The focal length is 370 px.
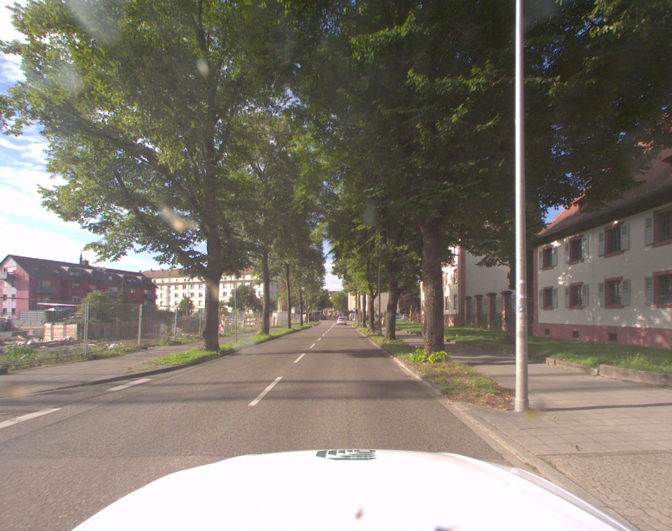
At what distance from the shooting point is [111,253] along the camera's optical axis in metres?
16.7

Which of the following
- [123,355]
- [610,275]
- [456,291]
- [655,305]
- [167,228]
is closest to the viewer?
[123,355]

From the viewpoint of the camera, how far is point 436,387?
7.20m

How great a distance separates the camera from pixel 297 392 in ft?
23.8

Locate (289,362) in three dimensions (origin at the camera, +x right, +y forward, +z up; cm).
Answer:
(-162, 1229, -330)

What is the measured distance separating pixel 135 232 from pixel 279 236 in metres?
10.7

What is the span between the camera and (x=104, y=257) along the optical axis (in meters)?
16.6

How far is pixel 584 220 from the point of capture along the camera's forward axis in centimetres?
2191

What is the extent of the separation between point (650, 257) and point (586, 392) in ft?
51.4

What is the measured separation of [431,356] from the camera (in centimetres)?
1013

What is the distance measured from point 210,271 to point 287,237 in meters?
9.34

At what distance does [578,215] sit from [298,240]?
20024mm

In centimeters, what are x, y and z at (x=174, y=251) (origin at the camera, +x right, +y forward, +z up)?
(-654, 1506, 50)

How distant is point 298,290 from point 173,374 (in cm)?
4068

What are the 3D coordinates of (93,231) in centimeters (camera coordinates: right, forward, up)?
(-931, 1440, 125)

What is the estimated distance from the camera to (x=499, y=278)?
150 feet

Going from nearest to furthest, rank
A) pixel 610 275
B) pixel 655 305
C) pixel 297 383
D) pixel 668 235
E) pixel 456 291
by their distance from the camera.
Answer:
pixel 297 383, pixel 655 305, pixel 668 235, pixel 610 275, pixel 456 291

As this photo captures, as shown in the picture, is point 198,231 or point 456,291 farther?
point 456,291

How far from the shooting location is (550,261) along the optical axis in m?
27.0

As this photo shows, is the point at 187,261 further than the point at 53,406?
Yes

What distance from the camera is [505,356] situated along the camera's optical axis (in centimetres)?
1277

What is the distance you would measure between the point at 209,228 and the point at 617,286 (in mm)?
21897

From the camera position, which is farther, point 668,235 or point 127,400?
point 668,235
